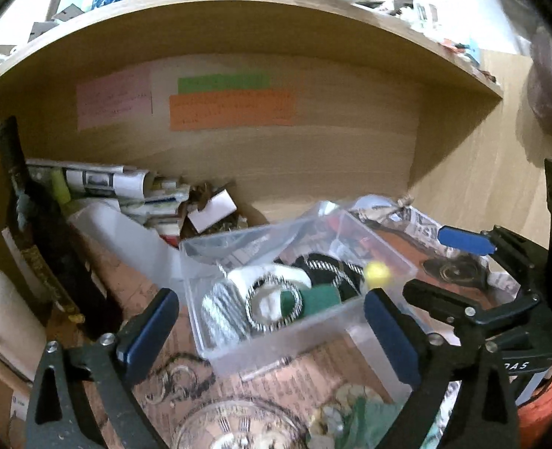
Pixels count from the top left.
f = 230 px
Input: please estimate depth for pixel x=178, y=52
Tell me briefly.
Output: Close to 9.5 inches.
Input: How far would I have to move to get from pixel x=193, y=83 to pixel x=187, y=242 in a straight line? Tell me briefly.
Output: Roughly 9.6 inches in a straight line.
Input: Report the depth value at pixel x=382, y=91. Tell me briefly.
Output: Its depth is about 14.6 inches.
